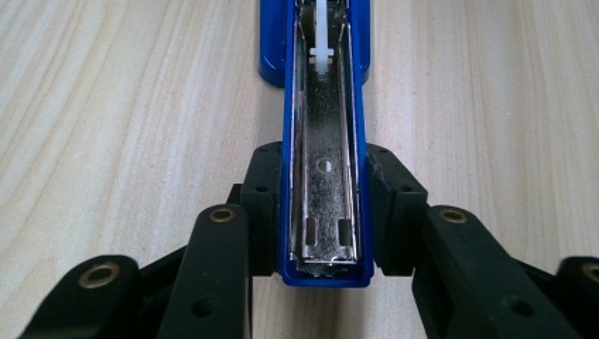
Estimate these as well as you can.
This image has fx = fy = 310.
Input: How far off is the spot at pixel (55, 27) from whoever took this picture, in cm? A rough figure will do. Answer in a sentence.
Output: The depth of the spot at pixel (55, 27) is 14 cm.
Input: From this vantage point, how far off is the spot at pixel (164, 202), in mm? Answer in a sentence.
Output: The distance from the camera to the spot at pixel (164, 202) is 119 mm.
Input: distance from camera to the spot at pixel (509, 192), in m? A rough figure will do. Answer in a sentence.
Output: The estimated depth of the spot at pixel (509, 192) from the camera is 0.13 m.
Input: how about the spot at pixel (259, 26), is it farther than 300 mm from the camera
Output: No
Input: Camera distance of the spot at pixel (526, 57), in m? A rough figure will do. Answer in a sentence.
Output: In camera coordinates, the spot at pixel (526, 57) has a depth of 0.15 m.
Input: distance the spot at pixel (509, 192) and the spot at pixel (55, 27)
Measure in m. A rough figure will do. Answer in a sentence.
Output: A string stretched from the spot at pixel (509, 192) to the spot at pixel (55, 27) would measure 0.22 m.
